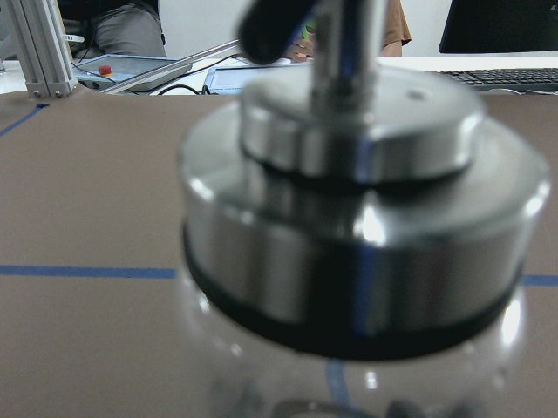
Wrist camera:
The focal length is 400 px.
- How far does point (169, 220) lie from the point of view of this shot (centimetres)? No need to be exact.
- 34 cm.
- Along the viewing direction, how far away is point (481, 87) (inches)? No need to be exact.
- 35 in.
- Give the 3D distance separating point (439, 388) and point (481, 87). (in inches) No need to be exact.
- 33 in.
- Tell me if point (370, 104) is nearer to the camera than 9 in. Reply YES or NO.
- NO.
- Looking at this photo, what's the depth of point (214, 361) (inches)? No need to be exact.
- 9 in.
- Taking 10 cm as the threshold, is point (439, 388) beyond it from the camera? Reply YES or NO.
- YES.
